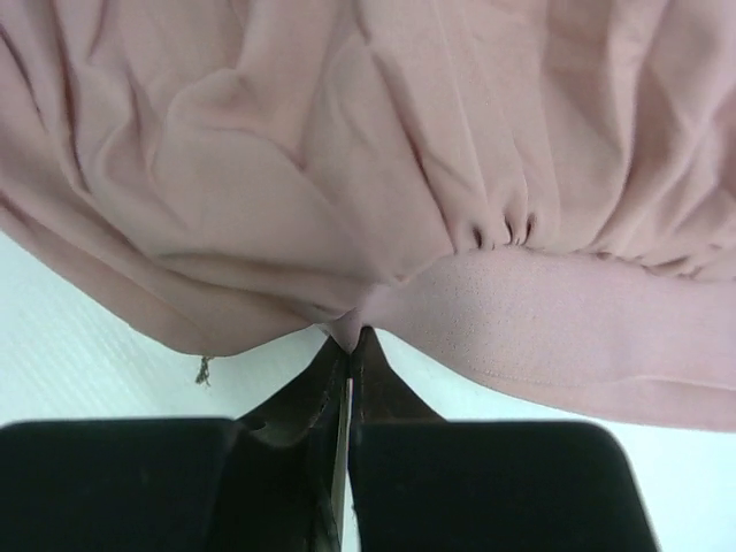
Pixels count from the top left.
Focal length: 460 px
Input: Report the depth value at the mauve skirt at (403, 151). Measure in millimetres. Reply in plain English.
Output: The mauve skirt at (403, 151) sits 135 millimetres from the camera.
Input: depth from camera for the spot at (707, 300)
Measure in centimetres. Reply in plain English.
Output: The distance between the lens and the spot at (707, 300) is 18.1 centimetres.
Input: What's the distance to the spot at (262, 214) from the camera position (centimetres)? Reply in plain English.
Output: The range from the camera to the spot at (262, 214) is 13.2 centimetres.
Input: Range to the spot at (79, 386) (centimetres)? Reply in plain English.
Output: The estimated depth of the spot at (79, 386) from the camera is 14.6 centimetres.
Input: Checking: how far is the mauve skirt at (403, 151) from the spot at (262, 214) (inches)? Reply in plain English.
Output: The mauve skirt at (403, 151) and the spot at (262, 214) are 1.8 inches apart.
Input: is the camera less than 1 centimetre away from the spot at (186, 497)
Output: no
